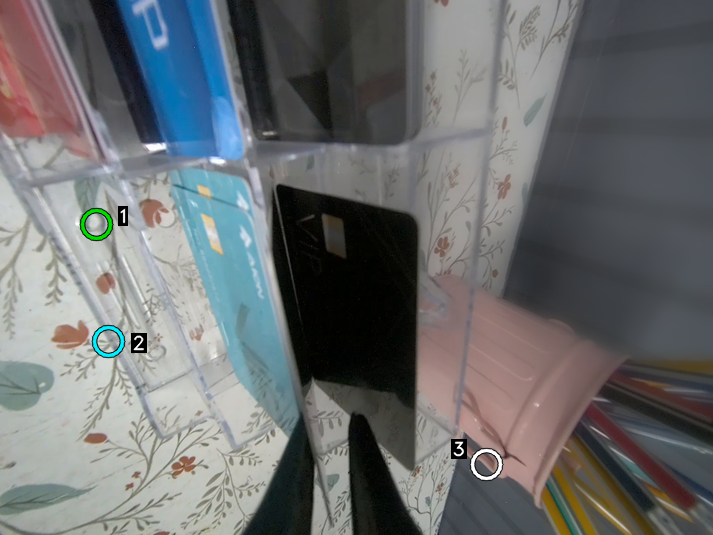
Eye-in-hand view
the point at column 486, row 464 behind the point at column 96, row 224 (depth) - 8 centimetres
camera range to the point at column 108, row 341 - 12 centimetres
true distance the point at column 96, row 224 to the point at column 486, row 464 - 23 centimetres
